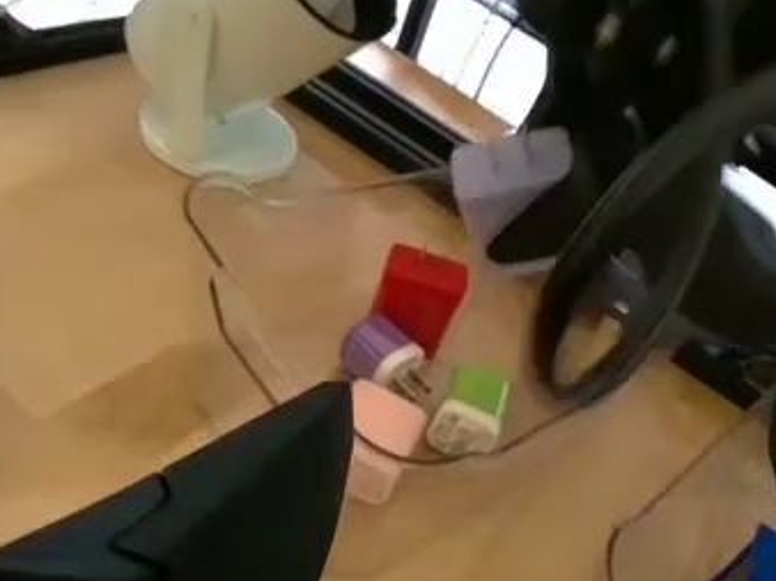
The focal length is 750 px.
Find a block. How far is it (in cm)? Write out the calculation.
Pixel: (386, 416)
Edges: (384, 502), (389, 392)
Size in the image = sqrt((389 - 384)**2 + (502 - 392)**2) = 110 px
Real size ~ 5.2 cm
Distance from the camera = focal length * real size / size in the image = 750 * 5.2 / 110 = 35.5 cm
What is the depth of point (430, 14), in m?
2.15
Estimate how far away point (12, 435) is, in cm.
31.5
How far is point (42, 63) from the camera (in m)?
0.50
